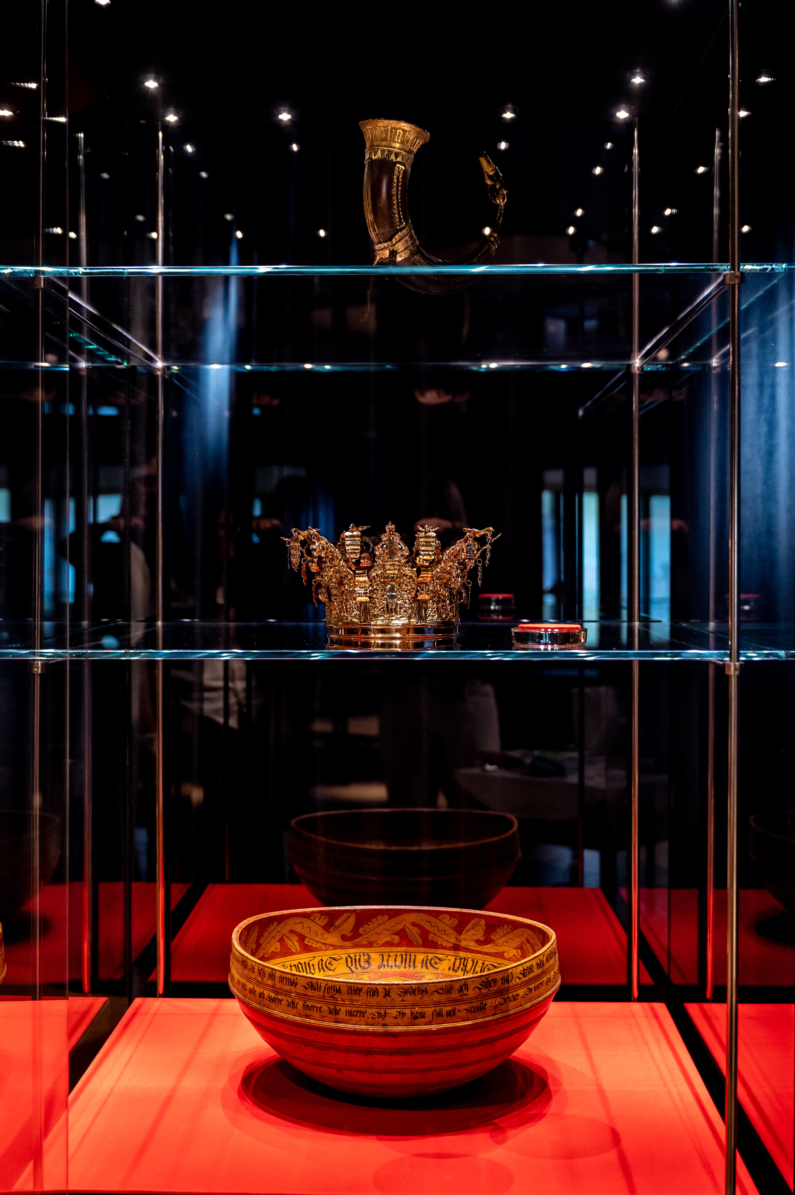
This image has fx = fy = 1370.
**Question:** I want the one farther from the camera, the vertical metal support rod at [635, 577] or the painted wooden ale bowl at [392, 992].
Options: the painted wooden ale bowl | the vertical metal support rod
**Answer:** the vertical metal support rod

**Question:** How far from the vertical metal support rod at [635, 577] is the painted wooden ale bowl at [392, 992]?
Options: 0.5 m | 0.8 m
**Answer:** 0.5 m

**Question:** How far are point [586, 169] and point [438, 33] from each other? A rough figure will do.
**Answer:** 0.2 m.

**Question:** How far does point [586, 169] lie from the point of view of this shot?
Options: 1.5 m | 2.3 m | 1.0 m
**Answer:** 1.5 m

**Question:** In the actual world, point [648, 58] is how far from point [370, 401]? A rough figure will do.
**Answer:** 0.5 m.

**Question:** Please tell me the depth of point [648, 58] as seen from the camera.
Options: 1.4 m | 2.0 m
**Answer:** 1.4 m

